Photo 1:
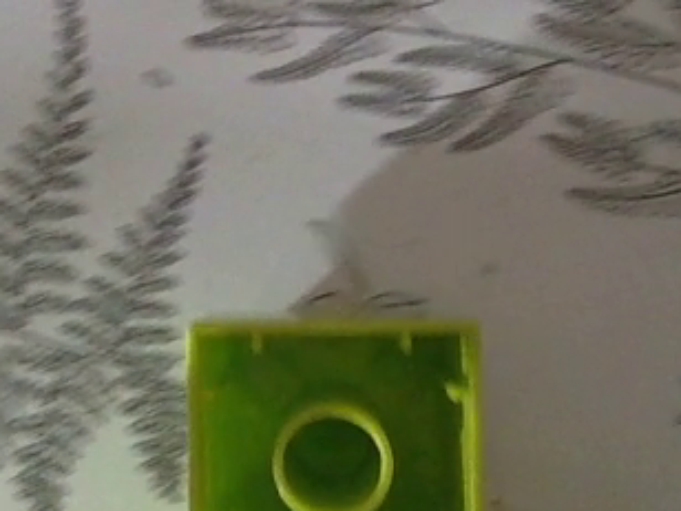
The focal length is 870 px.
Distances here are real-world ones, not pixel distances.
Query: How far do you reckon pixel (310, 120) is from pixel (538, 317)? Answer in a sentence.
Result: The segment joining pixel (310, 120) and pixel (538, 317) has a length of 4.0 cm.
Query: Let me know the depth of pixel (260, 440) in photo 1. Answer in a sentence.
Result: The depth of pixel (260, 440) in photo 1 is 10.1 cm.
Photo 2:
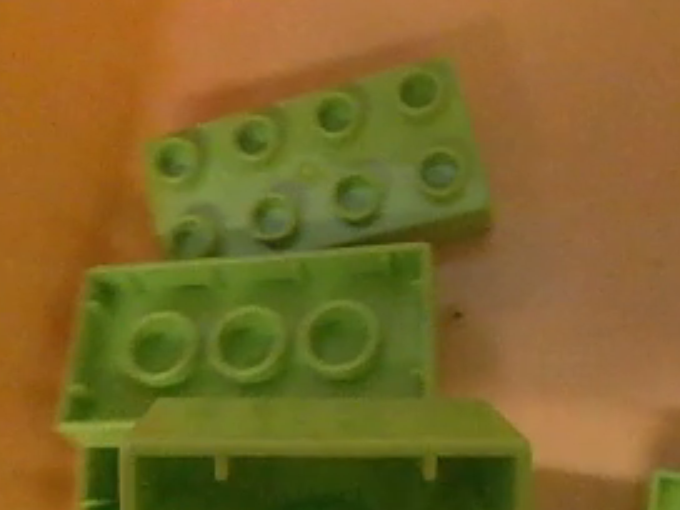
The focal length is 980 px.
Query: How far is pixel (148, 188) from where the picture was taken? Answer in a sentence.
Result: From where the picture was taken, pixel (148, 188) is about 18.7 cm away.
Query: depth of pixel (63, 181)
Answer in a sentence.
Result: The range from the camera to pixel (63, 181) is 17.8 cm.
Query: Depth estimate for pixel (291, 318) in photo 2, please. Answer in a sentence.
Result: Pixel (291, 318) in photo 2 sits 17.2 cm from the camera.
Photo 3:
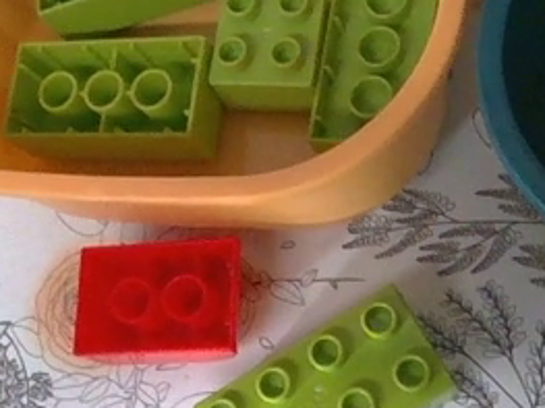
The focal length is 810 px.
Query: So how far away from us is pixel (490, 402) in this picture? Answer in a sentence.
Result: The distance from the camera to pixel (490, 402) is 21.1 cm.
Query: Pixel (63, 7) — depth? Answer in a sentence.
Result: Looking through the camera, pixel (63, 7) is about 26.2 cm away.
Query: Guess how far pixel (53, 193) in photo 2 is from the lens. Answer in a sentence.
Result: The camera sees pixel (53, 193) in photo 2 at a depth of 17.5 cm.
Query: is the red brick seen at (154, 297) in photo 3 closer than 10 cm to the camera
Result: no
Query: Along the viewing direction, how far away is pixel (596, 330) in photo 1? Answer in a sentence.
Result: The distance between the camera and pixel (596, 330) in photo 1 comes out to 11.8 cm.
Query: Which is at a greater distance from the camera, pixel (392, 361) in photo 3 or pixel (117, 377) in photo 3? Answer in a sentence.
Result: Of pixel (392, 361) in photo 3 and pixel (117, 377) in photo 3, the one sitting further away is pixel (117, 377) in photo 3.
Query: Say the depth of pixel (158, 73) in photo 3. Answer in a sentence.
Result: Pixel (158, 73) in photo 3 lies at roughly 24.5 cm from the camera.
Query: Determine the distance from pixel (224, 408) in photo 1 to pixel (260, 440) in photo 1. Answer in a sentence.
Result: Going straight from pixel (224, 408) in photo 1 to pixel (260, 440) in photo 1 covers 0.6 cm.
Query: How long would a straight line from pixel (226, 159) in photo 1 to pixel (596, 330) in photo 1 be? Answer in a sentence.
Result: Between pixel (226, 159) in photo 1 and pixel (596, 330) in photo 1, the distance is 5.4 cm.
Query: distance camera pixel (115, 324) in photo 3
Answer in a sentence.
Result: The estimated depth of pixel (115, 324) in photo 3 from the camera is 22.7 cm.
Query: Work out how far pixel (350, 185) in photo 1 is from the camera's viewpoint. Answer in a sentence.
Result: The z-distance from the camera to pixel (350, 185) in photo 1 is 11.7 cm.
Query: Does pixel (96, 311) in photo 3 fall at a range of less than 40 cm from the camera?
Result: yes
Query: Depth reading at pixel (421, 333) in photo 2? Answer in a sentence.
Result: Measured from the camera, pixel (421, 333) in photo 2 is 16.8 cm away.
